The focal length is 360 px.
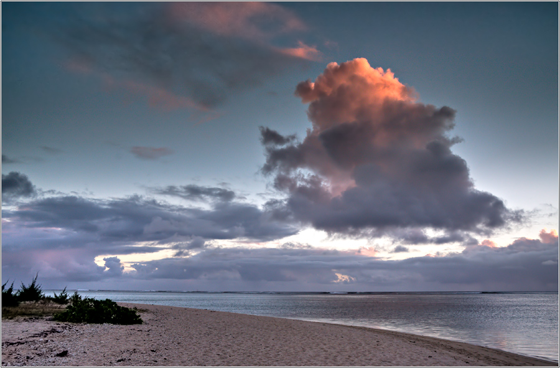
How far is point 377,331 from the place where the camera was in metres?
27.5

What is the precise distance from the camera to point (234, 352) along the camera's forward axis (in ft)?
50.4

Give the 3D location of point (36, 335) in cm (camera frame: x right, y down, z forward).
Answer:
(-1028, 638, 1502)

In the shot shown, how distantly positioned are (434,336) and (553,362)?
33.7ft

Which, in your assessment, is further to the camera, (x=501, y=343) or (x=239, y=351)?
(x=501, y=343)

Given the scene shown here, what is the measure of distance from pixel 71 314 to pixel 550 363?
86.9 ft

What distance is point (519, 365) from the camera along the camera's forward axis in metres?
18.6

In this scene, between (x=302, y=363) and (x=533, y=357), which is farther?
(x=533, y=357)

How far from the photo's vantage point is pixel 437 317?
5309 cm

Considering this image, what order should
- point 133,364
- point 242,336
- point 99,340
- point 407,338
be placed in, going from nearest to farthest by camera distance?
point 133,364 < point 99,340 < point 242,336 < point 407,338

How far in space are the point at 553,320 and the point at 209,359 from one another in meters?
54.0

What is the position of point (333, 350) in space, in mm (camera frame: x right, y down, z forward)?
(2505, 7761, 16562)

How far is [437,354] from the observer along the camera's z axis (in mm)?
17812

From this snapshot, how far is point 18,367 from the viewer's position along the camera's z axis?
36.6 ft

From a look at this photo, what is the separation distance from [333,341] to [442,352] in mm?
5817

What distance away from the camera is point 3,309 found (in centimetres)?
2228

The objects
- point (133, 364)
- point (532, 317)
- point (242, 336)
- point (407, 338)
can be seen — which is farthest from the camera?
point (532, 317)

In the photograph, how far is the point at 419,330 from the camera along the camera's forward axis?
109 ft

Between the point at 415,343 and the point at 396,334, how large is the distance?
5.41 meters

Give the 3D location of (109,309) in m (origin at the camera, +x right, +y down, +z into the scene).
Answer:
(-9.91, 7.30, 20.66)

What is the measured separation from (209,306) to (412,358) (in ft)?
226

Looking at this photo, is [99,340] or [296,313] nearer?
[99,340]

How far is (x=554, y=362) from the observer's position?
65.0 ft
